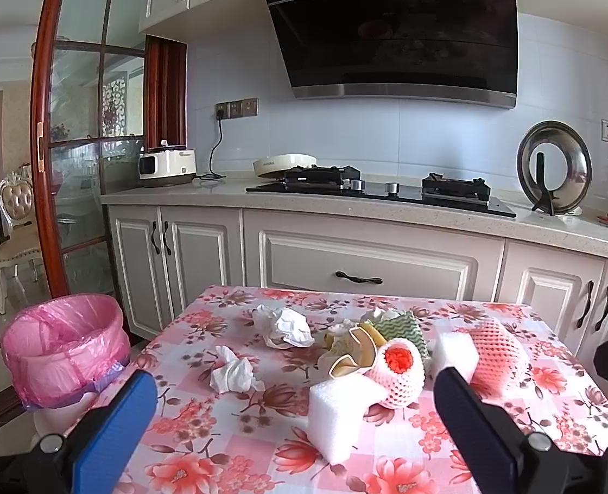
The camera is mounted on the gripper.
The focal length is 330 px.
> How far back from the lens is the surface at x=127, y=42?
Somewhere near 1340mm.
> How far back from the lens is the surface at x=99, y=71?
Somewhere near 1247mm.
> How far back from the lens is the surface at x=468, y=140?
Somewhere near 1135mm.
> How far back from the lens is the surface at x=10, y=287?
Somewhere near 2196mm.
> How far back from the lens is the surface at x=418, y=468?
Somewhere near 289mm.
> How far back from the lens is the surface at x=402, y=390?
Somewhere near 352mm.
